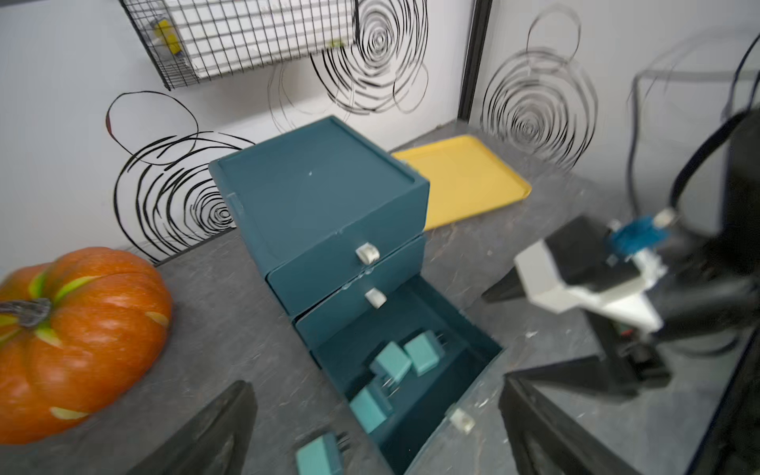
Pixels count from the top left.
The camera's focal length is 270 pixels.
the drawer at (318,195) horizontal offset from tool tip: Left by 6.3 centimetres
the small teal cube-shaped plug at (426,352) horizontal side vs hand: Right
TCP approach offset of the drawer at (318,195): 21.0 centimetres
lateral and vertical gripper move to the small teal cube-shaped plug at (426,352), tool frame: Right by 6.7 centimetres; down by 20.4 centimetres
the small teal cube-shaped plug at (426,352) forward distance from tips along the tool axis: 19.8 centimetres
